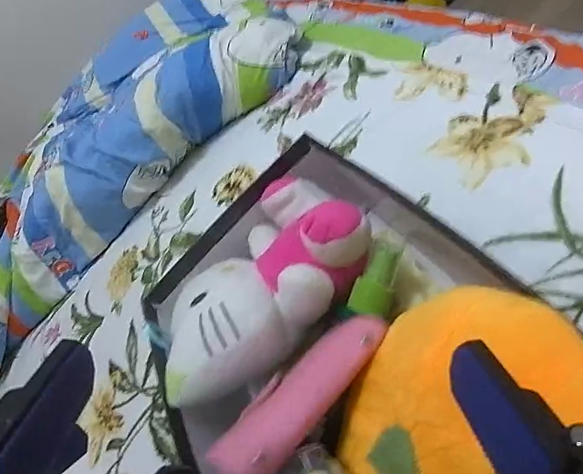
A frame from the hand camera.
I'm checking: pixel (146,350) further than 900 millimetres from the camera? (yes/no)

no

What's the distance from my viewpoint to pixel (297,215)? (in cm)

31.8 centimetres

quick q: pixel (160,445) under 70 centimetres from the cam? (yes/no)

yes

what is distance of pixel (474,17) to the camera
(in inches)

20.4 inches

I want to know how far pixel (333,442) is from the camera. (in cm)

18.6 centimetres

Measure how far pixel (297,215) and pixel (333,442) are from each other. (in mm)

175 millimetres

